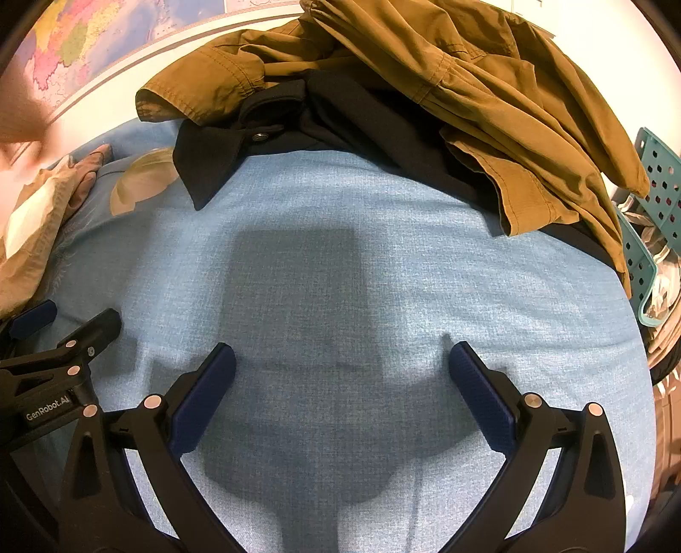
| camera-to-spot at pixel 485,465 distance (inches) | 3.1 |
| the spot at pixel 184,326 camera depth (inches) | 4.8 |
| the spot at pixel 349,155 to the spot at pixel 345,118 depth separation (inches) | 1.1 |
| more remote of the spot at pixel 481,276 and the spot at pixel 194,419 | spot at pixel 481,276 |
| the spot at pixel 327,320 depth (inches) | 4.9 |
